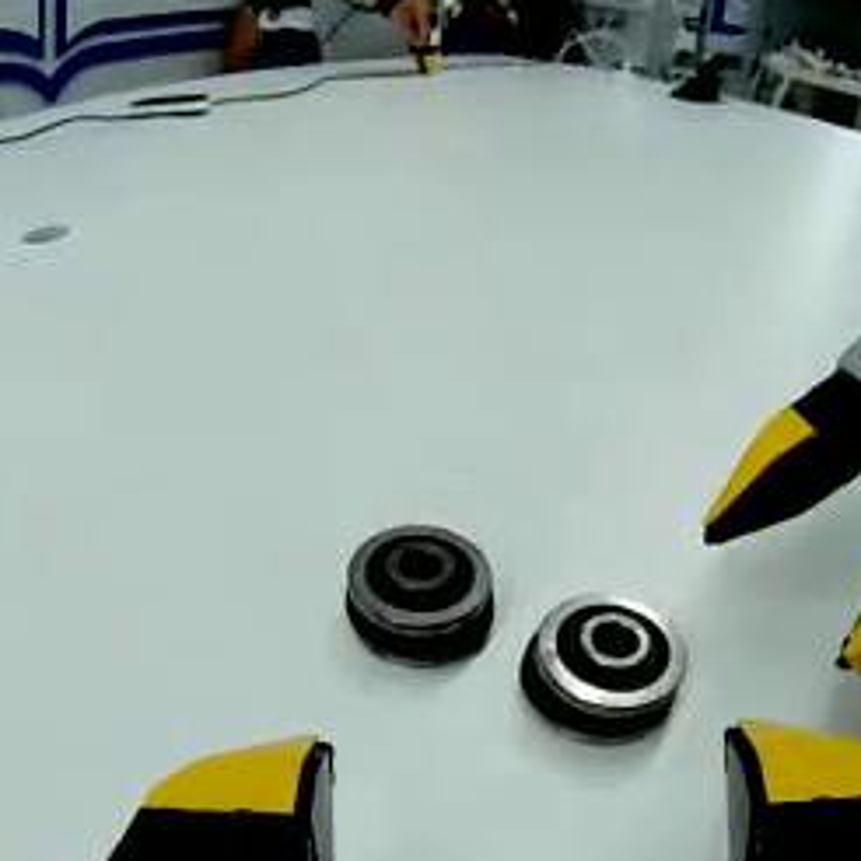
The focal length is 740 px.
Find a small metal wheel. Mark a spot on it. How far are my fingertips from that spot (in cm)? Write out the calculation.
Where the fingertips would meet: pixel (541, 747), depth ≈ 11.6 cm
Small metal wheel: pixel (421, 589), depth ≈ 19.8 cm
Forward = object depth - fingertip depth = 19.8 - 11.6 = 8.2 cm
Right of the fingertips ≈ -3.1 cm
Down from the fingertips ≈ -0.7 cm
Total distance = √(forward² + right² + down²) = √(8.2² + (-3.1)² + (-0.7)²) = 8.8 cm
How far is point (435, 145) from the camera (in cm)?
75.0
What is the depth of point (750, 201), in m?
0.712
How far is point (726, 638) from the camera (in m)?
0.220
